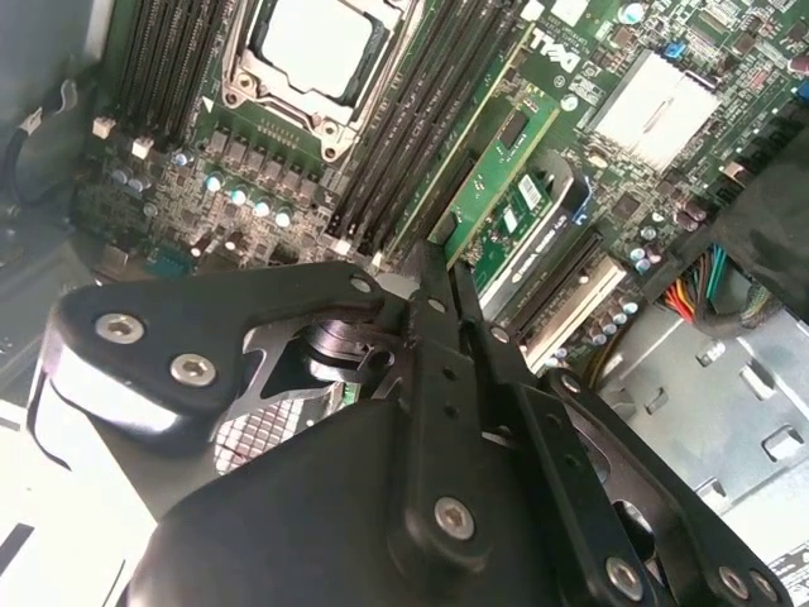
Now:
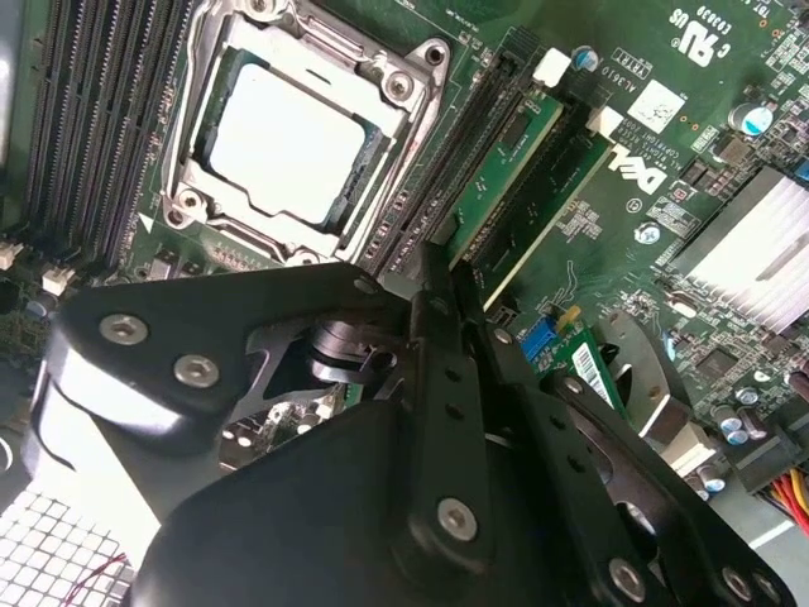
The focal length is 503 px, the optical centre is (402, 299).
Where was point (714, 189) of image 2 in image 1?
[612, 67]
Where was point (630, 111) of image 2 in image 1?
[552, 10]
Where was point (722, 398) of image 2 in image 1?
[632, 237]
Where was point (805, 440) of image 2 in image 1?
[685, 256]
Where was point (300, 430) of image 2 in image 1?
hidden
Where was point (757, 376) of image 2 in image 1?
[655, 217]
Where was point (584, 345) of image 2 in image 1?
[527, 176]
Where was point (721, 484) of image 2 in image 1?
[635, 307]
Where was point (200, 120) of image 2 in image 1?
[255, 19]
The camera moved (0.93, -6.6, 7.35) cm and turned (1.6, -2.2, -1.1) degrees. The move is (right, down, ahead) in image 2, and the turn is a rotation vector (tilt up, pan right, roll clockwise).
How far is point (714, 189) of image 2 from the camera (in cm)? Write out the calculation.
Same point in image 1: (612, 67)
Lens distortion: small
Without the rotation = (612, 67) rotated by (-1.6, 2.2, 1.1) degrees = (637, 84)
Parallax in y = 84 − 189 = -105 px
Pixels from centre = 84 − 299 = -215 px
Depth = (focal length × move down − pixels from centre × move ahead) / parallax = (503 × (-6.6) − (-215) × 7.35) / (-105) = (-3319.8 − (-1580.25)) / (-105) = -1739.55 / (-105) = 16.6 cm
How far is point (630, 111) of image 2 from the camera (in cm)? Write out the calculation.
Same point in image 1: (552, 10)
Lens distortion: small
Without the rotation = (552, 10) rotated by (-1.6, 2.2, 1.1) degrees = (576, 28)
Parallax in y = 28 − 111 = -83 px
Pixels from centre = 28 − 299 = -271 px
Depth = (focal length × move down − pixels from centre × move ahead) / parallax = (503 × (-6.6) − (-271) × 7.35) / (-83) = (-3319.8 − (-1991.85)) / (-83) = -1327.95 / (-83) = 16.0 cm
